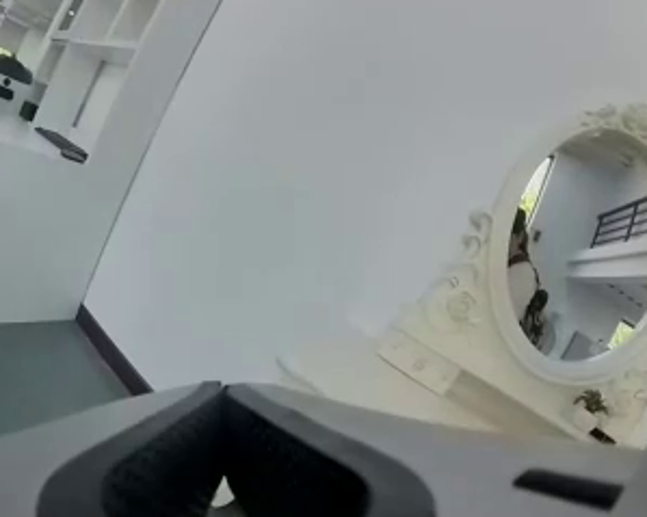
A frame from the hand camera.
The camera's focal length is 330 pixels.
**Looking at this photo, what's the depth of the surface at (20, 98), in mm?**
1309mm

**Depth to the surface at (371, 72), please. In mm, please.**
922mm

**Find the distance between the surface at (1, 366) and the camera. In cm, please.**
74cm

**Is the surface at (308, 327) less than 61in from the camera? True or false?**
true

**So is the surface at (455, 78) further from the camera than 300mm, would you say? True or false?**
true

